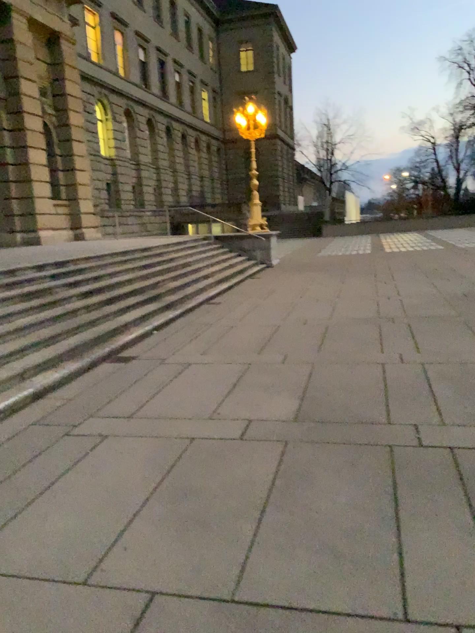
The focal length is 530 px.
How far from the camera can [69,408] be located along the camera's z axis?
490cm

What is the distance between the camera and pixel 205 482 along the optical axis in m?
3.41

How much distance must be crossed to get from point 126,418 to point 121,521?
5.40 ft

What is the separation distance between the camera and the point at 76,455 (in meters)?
3.96

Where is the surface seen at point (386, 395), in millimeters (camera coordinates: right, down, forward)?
(1342, 773, 4723)

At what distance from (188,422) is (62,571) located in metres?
1.92

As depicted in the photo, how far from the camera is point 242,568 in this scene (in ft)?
8.32

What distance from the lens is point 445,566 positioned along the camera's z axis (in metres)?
2.46

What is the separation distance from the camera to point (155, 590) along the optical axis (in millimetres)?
2428

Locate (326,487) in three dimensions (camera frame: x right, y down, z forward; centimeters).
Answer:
(56, 110, 325)

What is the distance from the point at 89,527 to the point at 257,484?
104cm

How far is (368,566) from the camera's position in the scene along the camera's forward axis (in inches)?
98.1

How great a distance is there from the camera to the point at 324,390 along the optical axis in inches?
197

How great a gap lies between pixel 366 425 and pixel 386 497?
1056 mm

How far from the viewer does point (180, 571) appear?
8.37ft

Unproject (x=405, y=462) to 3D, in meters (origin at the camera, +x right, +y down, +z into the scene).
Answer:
(1.12, 1.01, 3.49)
